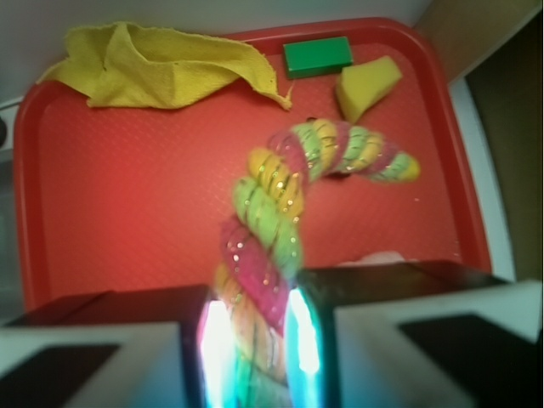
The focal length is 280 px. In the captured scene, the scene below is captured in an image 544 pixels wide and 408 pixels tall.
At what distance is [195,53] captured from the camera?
23.9 centimetres

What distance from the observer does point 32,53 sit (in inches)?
8.74

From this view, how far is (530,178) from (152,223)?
33.2 cm

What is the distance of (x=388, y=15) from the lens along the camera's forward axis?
0.259 m

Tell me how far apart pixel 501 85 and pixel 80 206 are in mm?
395

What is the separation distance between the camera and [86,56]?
0.220 m

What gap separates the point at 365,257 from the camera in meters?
0.239

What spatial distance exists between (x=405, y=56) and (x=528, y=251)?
8.56 inches

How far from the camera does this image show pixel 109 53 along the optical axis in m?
0.210

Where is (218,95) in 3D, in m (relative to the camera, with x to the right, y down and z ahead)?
(-0.037, -0.105, 0.259)

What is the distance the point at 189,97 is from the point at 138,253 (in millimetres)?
145

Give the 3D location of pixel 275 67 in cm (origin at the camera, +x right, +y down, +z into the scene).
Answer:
(1.7, -13.3, 26.3)

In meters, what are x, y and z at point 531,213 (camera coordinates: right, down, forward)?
(0.240, 0.005, 0.223)

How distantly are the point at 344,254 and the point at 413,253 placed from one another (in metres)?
0.063

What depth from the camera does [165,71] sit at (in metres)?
0.215

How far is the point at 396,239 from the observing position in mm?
247

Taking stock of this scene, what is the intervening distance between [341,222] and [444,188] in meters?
0.104

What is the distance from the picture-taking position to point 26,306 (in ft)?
0.747
